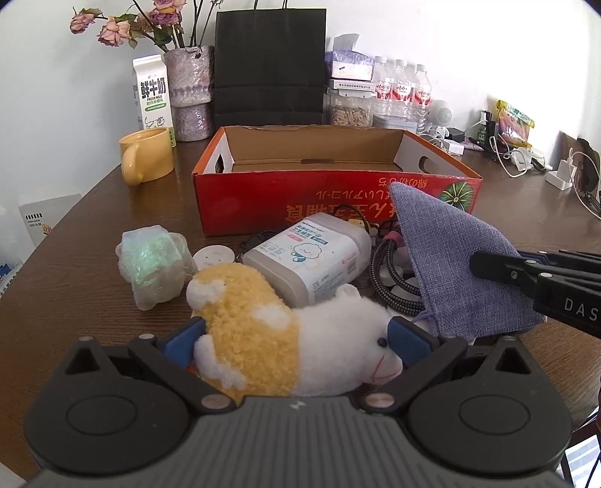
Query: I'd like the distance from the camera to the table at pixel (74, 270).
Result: 9.3 inches.
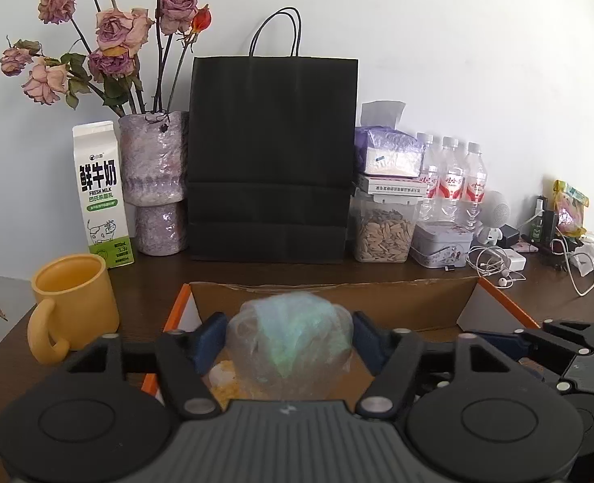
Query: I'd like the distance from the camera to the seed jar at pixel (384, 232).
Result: 18.9 inches.
